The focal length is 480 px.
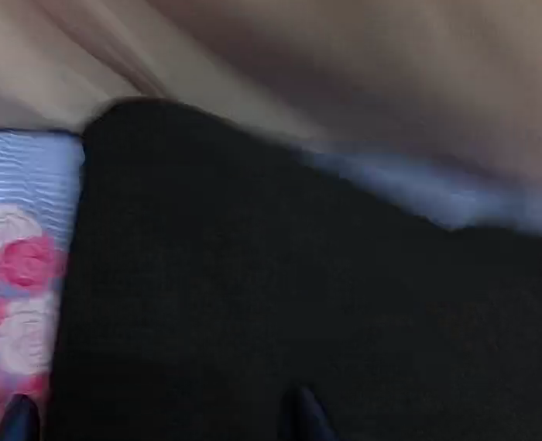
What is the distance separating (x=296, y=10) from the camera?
0.191 m

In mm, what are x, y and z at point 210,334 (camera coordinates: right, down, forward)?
(-18, 34, 140)

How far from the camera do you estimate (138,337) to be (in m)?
0.135

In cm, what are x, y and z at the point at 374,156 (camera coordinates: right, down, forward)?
(6.4, -3.9, 28.6)

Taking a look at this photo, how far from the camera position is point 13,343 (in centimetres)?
15.0

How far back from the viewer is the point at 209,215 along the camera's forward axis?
7.18 inches

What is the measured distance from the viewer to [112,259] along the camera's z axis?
0.158 metres

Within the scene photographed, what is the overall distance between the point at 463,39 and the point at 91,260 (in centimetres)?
18.3

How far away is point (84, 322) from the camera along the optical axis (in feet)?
0.457

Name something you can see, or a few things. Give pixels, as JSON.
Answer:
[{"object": "black pants", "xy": [321, 328]}]

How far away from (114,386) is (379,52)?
17.6cm

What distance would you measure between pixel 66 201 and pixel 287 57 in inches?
5.05

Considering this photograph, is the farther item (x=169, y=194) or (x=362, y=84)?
(x=362, y=84)

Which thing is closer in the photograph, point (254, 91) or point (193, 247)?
point (193, 247)

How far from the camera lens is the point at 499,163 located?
278 millimetres

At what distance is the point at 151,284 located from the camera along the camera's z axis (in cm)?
15.0

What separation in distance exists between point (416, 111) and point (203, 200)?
0.127 meters

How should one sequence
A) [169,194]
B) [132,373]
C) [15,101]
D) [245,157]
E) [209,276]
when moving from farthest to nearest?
[15,101] → [245,157] → [169,194] → [209,276] → [132,373]
